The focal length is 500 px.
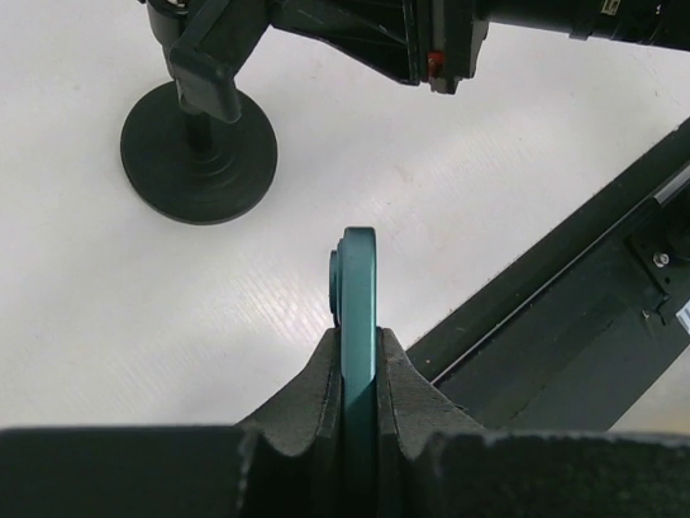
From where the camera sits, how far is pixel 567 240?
1.462ft

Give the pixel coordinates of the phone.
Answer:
(361, 267)

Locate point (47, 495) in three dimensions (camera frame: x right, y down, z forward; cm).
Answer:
(-1.9, 1.5, 3.2)

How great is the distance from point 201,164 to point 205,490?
35.4 centimetres

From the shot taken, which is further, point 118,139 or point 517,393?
point 517,393

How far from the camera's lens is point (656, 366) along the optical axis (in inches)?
17.05

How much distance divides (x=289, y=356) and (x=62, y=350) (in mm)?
151

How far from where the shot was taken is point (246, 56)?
216 mm

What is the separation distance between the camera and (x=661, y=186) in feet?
1.574

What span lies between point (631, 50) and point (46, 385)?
1.952 feet

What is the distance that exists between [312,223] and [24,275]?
0.199 meters

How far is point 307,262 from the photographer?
38.4 cm

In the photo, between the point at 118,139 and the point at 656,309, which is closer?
the point at 118,139

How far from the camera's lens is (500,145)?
1.453 ft

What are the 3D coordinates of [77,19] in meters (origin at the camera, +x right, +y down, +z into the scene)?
(-0.194, -0.174, 0.376)

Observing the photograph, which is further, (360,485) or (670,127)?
(670,127)

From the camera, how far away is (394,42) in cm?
21.1

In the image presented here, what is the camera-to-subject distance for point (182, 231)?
1.201ft
